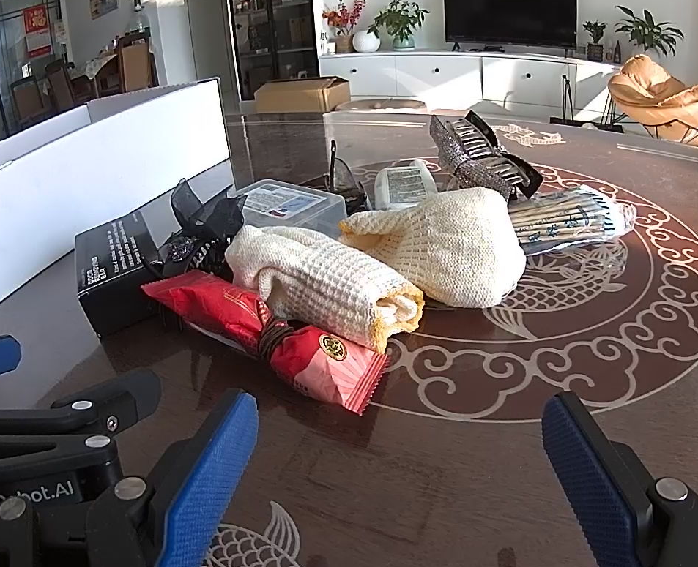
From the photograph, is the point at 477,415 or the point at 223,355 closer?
the point at 477,415

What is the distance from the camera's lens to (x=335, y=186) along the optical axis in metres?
0.398

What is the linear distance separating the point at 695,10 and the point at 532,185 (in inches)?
115.37

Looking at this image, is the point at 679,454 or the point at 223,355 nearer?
the point at 679,454

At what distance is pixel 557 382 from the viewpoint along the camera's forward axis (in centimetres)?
18.2

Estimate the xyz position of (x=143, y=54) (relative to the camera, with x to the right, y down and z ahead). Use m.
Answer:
(-2.069, -2.203, 3.672)

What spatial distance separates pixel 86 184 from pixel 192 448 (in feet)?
1.194

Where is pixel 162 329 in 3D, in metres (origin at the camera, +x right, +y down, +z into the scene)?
(-0.110, 0.027, 0.248)

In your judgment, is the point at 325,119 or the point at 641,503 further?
the point at 325,119

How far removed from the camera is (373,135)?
53.9 centimetres

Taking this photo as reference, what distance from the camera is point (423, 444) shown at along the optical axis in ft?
0.547

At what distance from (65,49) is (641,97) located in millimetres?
5879

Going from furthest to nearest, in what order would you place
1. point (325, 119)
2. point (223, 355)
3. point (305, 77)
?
point (305, 77)
point (325, 119)
point (223, 355)

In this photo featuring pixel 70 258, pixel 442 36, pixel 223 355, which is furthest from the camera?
pixel 442 36

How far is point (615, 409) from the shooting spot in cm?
16.3

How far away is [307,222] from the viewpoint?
0.275 metres

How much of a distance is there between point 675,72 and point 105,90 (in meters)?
4.760

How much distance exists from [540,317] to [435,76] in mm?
2860

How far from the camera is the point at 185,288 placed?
204mm

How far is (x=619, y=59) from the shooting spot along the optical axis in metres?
2.194

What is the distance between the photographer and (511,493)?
142mm

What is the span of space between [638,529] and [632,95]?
6.402 ft

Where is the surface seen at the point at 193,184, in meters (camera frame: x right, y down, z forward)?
(-0.169, -0.105, 0.458)
